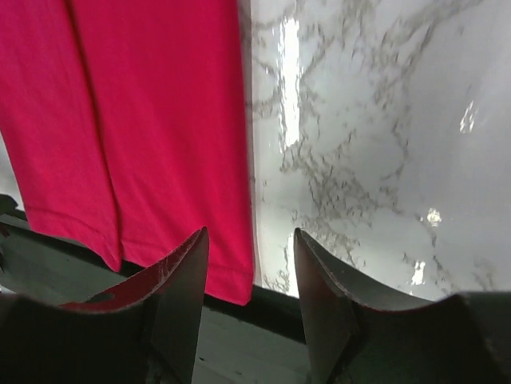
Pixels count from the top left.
Operator: Please find the distance between the red cloth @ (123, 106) and the gripper's fingertips.
Options: 10.4 cm | 5.3 cm | 20.2 cm
Robot: 10.4 cm
